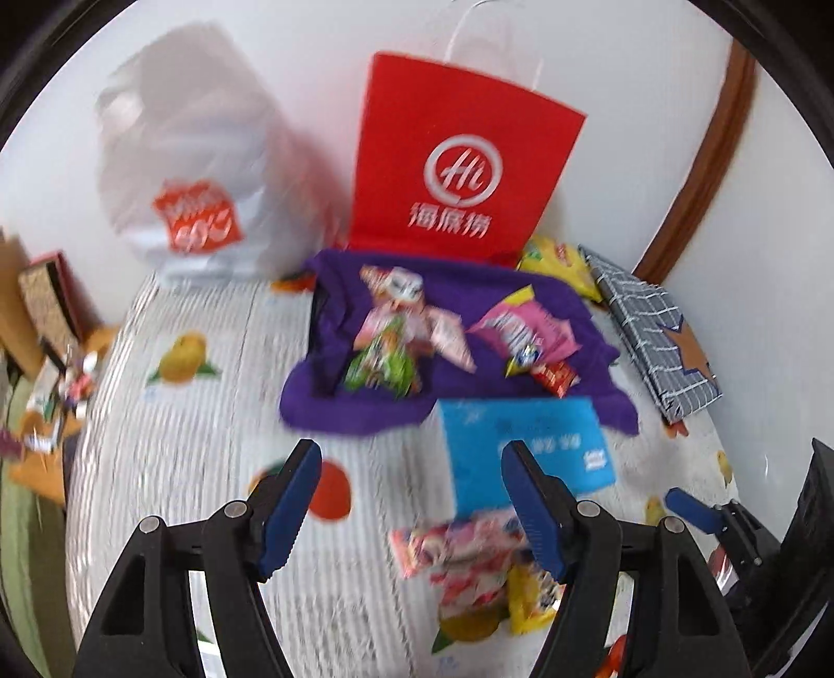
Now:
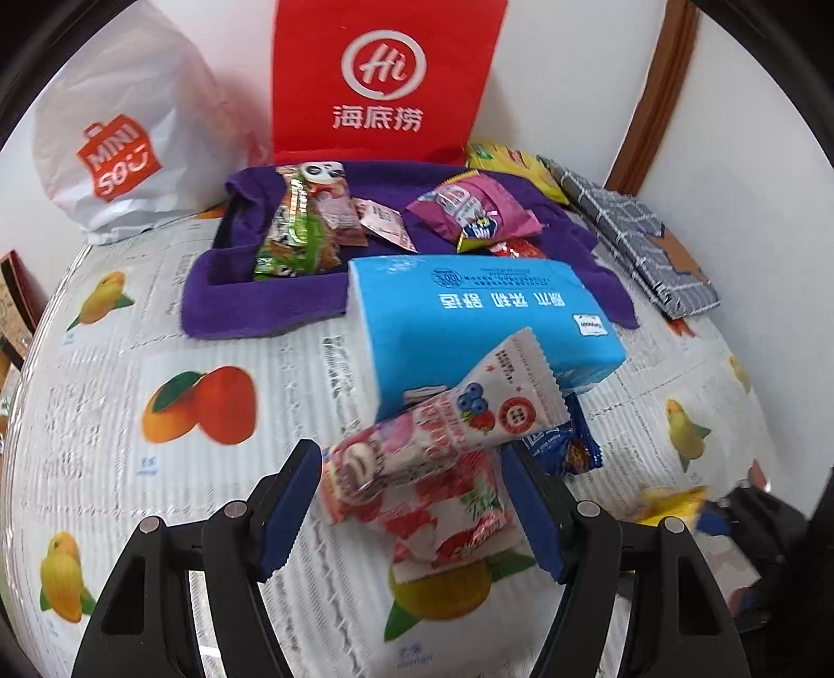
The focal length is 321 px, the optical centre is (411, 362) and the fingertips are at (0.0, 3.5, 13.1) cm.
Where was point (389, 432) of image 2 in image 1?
[458, 533]
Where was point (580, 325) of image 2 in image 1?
[587, 461]
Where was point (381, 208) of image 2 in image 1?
[448, 322]
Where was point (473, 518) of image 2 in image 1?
[499, 583]
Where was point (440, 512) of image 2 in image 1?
[480, 580]
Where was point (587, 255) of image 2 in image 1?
[607, 375]
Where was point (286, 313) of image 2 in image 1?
[377, 427]
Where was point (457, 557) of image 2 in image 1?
[485, 605]
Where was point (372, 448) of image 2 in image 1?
[445, 543]
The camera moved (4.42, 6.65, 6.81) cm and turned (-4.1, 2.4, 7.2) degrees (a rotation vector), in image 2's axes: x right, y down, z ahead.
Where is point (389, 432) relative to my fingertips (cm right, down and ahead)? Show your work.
Match in image 1: (458, 533)
Lens distortion: too large to triangulate
Depth: about 12.5 cm
Right of the camera = (x - centre x) * depth / focal length = (389 - 411) * 12.5 / 321 = -0.9 cm
Down from the camera = (y - centre y) * depth / focal length = (432 - 362) * 12.5 / 321 = 2.7 cm
From the fingertips = (right, down, depth) - fingertips = (-0.9, 2.7, 12.5) - (0.0, 3.5, 13.1) = (-0.9, -0.8, -0.6) cm
Between the fingers? yes
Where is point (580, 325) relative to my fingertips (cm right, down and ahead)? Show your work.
Match in image 1: (587, 461)
Lens distortion: too large to triangulate
Depth: about 16.3 cm
Right of the camera: about 9.6 cm
Down from the camera: about -2.1 cm
From the fingertips = (right, down, depth) - fingertips = (9.6, -2.1, 16.3) - (0.0, 3.5, 13.1) = (9.6, -5.6, 3.2) cm
Between the fingers? no
